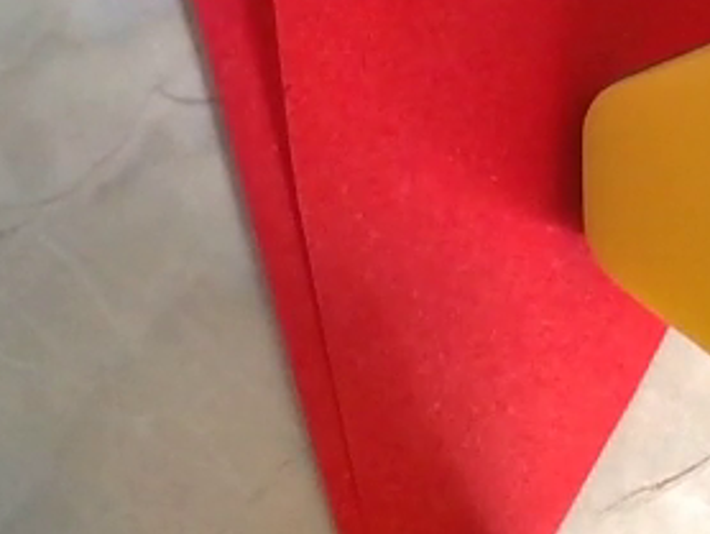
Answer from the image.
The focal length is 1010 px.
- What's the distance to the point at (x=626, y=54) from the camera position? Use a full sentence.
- The point at (x=626, y=54) is at a depth of 8.3 centimeters.
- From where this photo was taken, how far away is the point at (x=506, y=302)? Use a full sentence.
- The distance between the camera and the point at (x=506, y=302) comes out to 8.4 centimeters.
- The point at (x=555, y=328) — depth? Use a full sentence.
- The point at (x=555, y=328) lies at roughly 8.8 centimeters from the camera.
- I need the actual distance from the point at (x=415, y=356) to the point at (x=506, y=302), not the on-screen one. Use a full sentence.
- The 3D distance between the point at (x=415, y=356) and the point at (x=506, y=302) comes to 0.9 centimeters.
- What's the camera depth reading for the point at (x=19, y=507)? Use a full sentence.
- The depth of the point at (x=19, y=507) is 7.3 centimeters.
